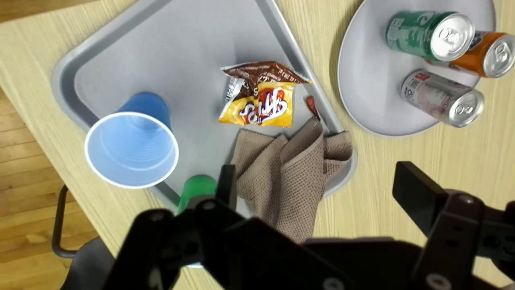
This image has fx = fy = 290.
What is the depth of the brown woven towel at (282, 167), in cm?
44.2
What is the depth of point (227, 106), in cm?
40.9
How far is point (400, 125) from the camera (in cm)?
50.8
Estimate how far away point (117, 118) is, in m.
0.362
